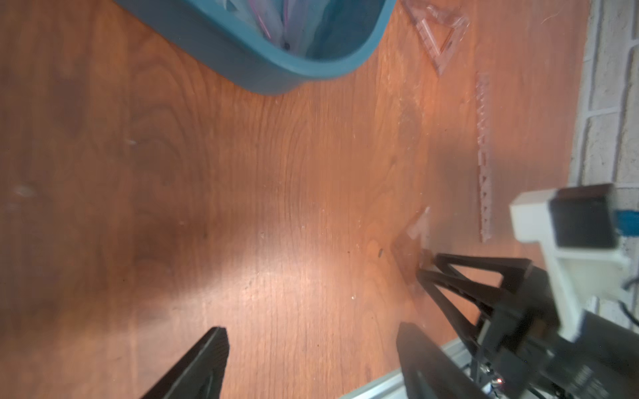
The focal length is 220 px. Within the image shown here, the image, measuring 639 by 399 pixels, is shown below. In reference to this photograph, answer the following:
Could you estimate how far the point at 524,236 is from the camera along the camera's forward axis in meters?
0.165

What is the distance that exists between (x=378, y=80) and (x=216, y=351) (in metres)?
0.212

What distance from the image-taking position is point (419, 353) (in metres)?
0.076

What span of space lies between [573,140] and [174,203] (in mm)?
721

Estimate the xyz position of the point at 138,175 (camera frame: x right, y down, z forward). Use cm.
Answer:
(-9.5, -1.4, 12.0)

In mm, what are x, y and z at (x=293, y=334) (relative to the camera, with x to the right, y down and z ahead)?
(-17, 97, 175)

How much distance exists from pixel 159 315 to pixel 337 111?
0.177 metres

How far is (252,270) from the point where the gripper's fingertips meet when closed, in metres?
0.075

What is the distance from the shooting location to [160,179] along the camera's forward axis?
12.5 cm

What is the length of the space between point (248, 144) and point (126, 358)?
0.134 meters

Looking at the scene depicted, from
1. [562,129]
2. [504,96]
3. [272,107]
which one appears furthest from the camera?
[562,129]

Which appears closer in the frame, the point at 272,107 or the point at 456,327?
the point at 272,107

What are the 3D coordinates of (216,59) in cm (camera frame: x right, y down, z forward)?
(-4.9, -6.7, 11.1)

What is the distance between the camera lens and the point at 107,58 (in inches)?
4.37

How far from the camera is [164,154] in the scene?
125 mm

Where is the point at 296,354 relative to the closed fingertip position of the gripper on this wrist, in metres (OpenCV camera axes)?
(-0.015, 0.062, 0.082)

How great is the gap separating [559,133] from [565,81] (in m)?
0.088

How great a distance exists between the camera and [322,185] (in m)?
0.178

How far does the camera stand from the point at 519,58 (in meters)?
0.320

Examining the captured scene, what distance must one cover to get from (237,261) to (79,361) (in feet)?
0.286

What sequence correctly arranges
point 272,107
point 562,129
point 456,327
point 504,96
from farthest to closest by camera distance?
point 562,129 > point 504,96 > point 456,327 > point 272,107

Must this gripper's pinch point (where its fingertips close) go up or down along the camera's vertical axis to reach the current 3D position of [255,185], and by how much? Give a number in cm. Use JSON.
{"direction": "up", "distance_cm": 6.2}

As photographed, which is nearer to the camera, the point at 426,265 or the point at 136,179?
the point at 136,179

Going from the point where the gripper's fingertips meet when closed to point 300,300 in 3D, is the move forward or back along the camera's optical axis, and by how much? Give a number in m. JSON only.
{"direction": "forward", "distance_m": 0.081}

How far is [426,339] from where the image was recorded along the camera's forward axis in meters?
0.079

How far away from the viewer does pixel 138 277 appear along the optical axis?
124 millimetres
